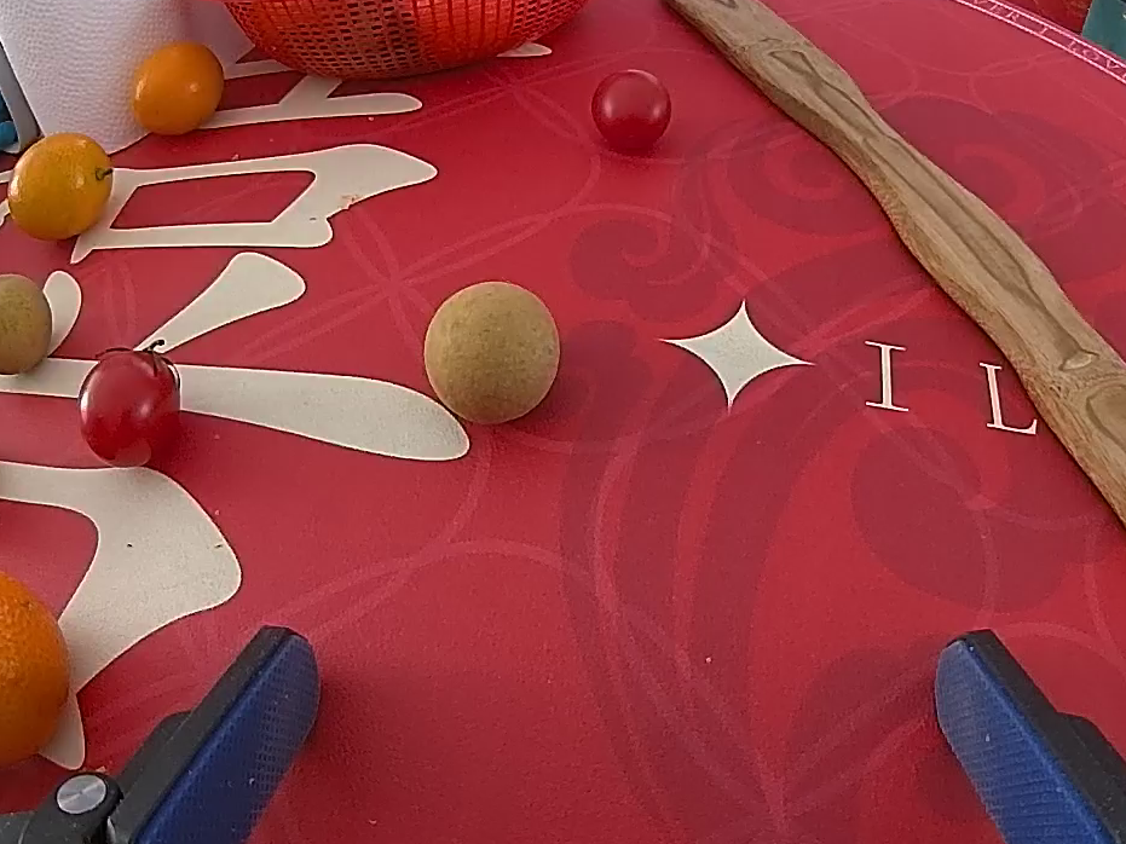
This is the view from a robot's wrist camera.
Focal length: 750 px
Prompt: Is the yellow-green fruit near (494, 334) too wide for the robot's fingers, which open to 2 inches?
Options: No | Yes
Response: No

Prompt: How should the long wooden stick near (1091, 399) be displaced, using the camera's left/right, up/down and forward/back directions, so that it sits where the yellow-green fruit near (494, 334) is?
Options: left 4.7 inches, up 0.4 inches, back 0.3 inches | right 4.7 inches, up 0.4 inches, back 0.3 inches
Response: left 4.7 inches, up 0.4 inches, back 0.3 inches

